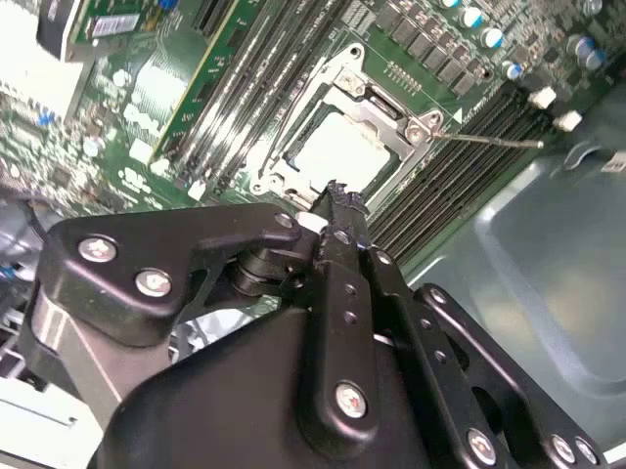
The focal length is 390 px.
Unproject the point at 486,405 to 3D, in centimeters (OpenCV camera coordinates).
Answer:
(4.4, 4.4, 9.7)

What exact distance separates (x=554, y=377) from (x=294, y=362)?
0.423ft

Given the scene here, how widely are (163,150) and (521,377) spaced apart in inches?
7.23

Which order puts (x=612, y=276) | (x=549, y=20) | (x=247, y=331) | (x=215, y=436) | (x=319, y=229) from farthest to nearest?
(x=549, y=20)
(x=612, y=276)
(x=319, y=229)
(x=247, y=331)
(x=215, y=436)

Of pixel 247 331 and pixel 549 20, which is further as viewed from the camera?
pixel 549 20

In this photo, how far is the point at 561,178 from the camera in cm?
20.5

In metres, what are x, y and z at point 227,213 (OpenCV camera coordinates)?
(-0.022, -0.005, 0.102)

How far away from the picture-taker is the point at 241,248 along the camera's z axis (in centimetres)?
9.8

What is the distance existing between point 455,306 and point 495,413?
32 millimetres

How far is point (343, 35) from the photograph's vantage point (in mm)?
191

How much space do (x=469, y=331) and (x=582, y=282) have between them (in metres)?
0.09

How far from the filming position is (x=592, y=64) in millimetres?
187

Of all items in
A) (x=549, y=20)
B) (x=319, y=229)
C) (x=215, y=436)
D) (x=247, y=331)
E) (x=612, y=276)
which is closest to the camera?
(x=215, y=436)

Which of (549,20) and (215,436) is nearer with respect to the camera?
(215,436)

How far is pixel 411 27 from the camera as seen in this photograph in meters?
0.18

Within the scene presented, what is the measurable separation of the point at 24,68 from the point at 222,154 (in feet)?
0.35

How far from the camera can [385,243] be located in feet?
0.83

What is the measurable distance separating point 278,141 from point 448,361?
16.4cm

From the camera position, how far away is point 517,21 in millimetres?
185

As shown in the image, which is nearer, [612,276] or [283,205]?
[612,276]

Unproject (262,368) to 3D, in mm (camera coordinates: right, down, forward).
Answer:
(-8, 24, 68)

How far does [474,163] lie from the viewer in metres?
0.22

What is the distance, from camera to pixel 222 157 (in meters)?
0.22
